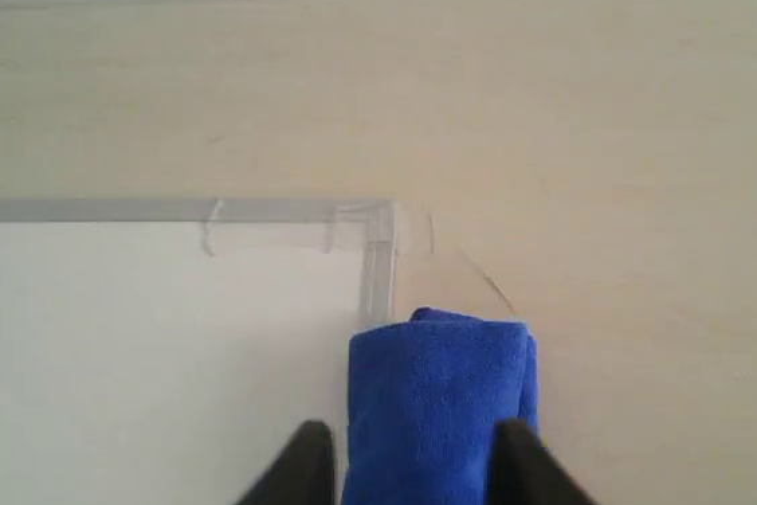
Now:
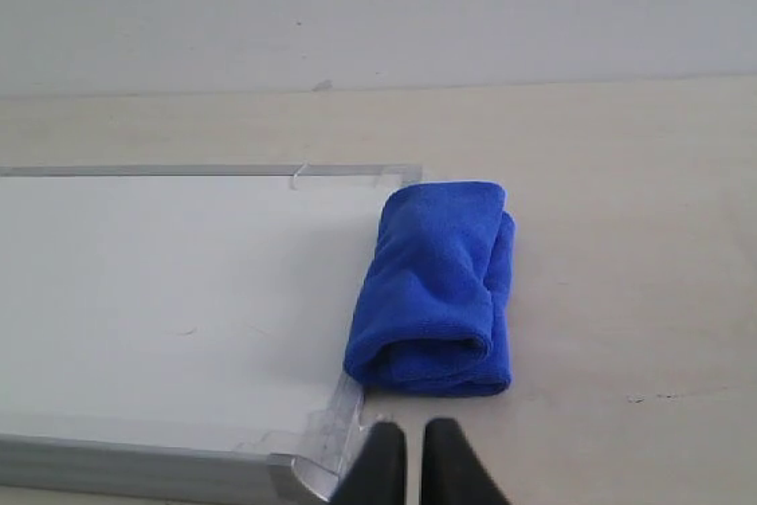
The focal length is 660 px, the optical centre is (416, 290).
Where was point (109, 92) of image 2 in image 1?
out of view
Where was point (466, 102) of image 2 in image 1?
[438, 38]
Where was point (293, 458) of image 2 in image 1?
out of view
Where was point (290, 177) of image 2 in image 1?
[202, 226]
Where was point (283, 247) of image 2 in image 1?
[214, 388]
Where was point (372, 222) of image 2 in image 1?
[334, 333]
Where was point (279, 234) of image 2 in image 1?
[205, 359]
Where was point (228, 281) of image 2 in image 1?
[146, 466]
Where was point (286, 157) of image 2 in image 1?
[191, 175]
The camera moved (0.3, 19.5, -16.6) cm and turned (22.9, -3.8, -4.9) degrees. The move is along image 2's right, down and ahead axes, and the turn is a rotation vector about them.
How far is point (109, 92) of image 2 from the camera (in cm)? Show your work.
Same point in image 1: out of view, so can't triangulate
Depth ≈ 71.4 cm
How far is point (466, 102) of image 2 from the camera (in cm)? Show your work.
Same point in image 1: (438, 38)
Lens distortion: small
Corrected for the turn = (438, 38) rotated by (-22.9, 3.8, 4.9) degrees = (489, 317)
Shift in y = 317 - 102 = 215 px
Pixels from centre = 317 - 290 = 27 px
Depth = (focal length × move down - pixels from centre × move ahead) / shift = (660 × 19.5 - 27 × (-16.6)) / 215 = (12870 - (-448.2)) / 215 = 13318.2 / 215 = 61.9 cm
